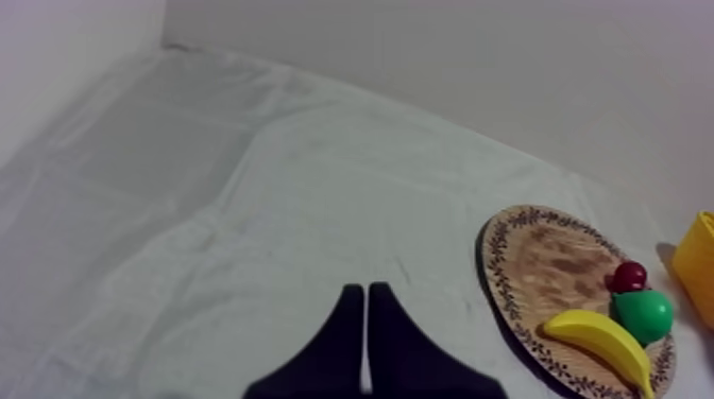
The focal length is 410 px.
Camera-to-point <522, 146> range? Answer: 647mm.
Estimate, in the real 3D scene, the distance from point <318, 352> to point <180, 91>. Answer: 547mm.
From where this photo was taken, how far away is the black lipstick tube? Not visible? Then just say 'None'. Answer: None
